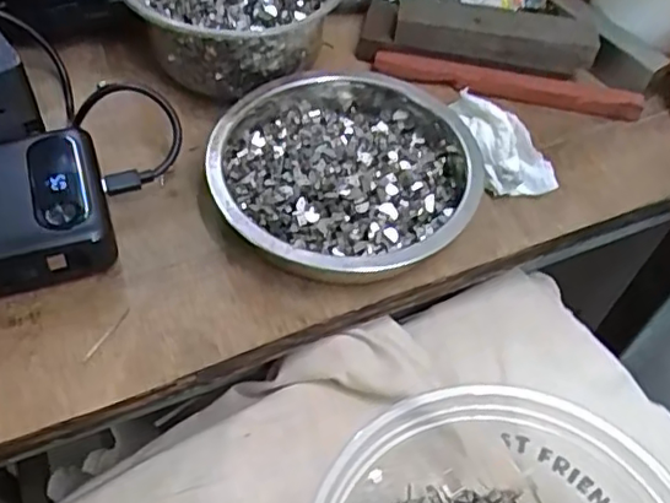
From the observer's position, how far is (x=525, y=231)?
33.4cm

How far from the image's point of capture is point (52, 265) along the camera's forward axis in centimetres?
28.9

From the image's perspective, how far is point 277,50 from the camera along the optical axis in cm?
34.0

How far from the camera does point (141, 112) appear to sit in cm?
35.9

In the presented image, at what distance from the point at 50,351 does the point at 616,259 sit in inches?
17.53

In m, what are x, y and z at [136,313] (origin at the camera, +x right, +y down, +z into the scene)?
(-0.083, 0.026, 0.292)

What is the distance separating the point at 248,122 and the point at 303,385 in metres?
0.131

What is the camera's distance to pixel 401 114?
0.363 metres

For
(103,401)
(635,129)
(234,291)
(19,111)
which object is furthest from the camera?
(635,129)

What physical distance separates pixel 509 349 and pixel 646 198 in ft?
0.342

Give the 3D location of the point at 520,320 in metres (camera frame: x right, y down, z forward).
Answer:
(0.092, 0.034, 0.346)

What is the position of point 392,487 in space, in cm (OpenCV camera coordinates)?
(2.2, 9.2, 27.2)

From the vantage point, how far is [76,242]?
0.935 feet

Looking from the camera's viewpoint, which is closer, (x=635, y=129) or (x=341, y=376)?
(x=341, y=376)

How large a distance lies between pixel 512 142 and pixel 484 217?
40 mm

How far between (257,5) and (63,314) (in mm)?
173

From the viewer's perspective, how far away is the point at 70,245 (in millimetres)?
285

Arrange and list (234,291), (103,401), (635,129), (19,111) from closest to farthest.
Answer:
1. (103,401)
2. (234,291)
3. (19,111)
4. (635,129)

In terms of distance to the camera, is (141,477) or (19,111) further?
(19,111)

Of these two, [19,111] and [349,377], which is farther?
[19,111]

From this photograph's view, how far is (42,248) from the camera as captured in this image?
0.282 m

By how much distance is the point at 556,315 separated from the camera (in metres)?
0.349

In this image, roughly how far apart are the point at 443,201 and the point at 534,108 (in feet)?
0.328
